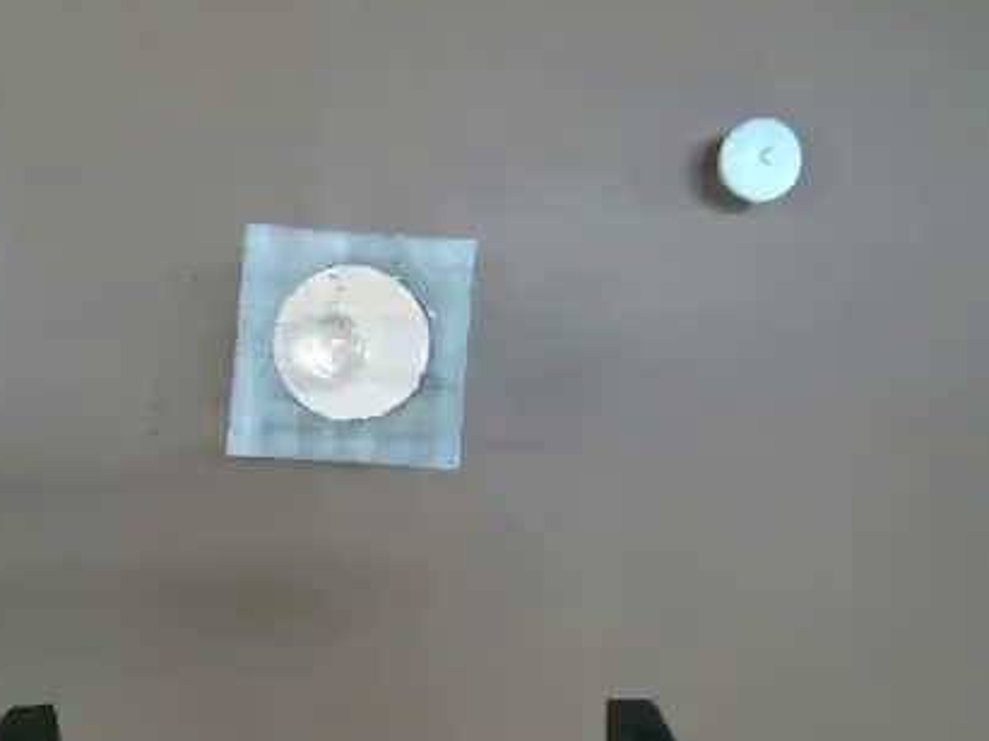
- Is the small white cap at (761, 150)'s width bigger than 9 centimeters?
- nope
- In this picture, how far from the camera is the small white cap at (761, 150)?
- 58.5 centimeters
